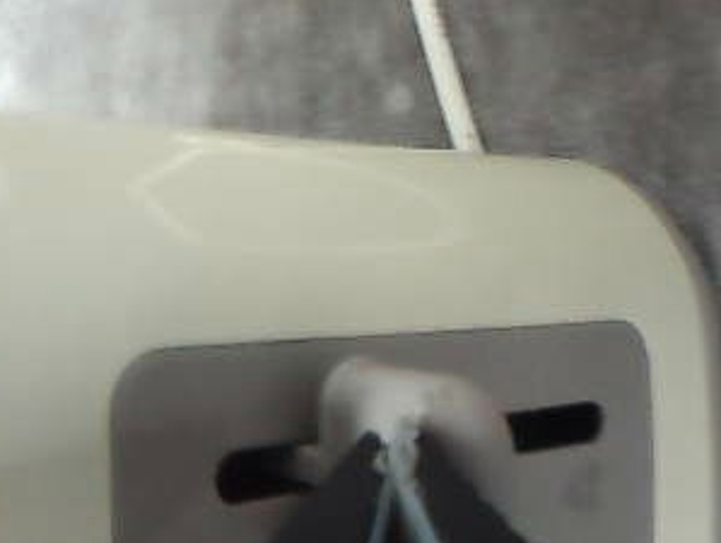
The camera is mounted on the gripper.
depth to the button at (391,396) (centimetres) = 14.5
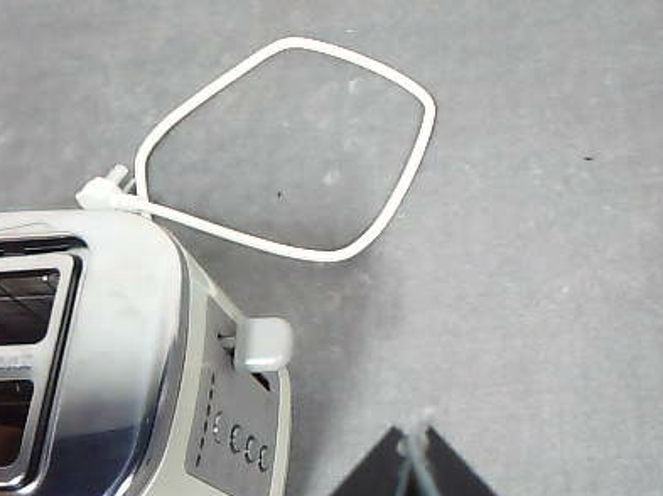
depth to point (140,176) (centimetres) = 61.1
